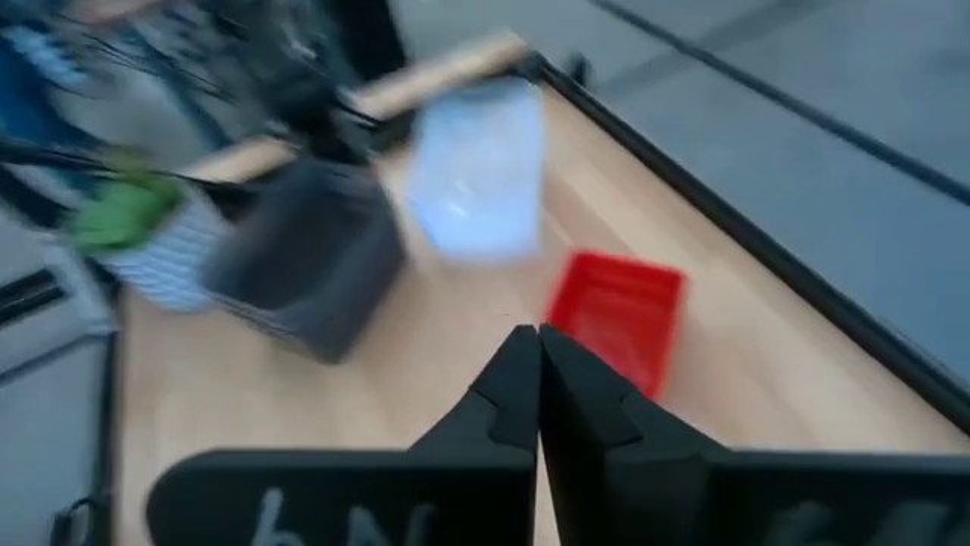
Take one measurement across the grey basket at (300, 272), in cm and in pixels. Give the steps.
Real size ≈ 17.7 cm
Edges: (253, 210), (382, 296)
Size in pixels = sqrt((382 - 253)^2 + (296 - 210)^2) = 155 px
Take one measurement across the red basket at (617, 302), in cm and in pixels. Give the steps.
Real size ≈ 12.2 cm
Edges: (551, 306), (675, 337)
Size in pixels = sqrt((675 - 551)^2 + (337 - 306)^2) = 128 px
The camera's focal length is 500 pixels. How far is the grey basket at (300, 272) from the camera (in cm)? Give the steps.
Depth = focal length * real size / size in pixels = 500 * 17.7 / 155 = 57.1 cm
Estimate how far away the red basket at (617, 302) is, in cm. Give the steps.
Depth = focal length * real size / size in pixels = 500 * 12.2 / 128 = 47.7 cm
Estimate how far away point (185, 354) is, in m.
0.623
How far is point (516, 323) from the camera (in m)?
0.554
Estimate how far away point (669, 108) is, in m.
2.013
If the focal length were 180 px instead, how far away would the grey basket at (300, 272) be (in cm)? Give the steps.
Depth = focal length * real size / size in pixels = 180 * 17.7 / 155 = 20.6 cm
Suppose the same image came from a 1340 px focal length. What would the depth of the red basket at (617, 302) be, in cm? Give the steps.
Depth = focal length * real size / size in pixels = 1340 * 12.2 / 128 = 127.7 cm
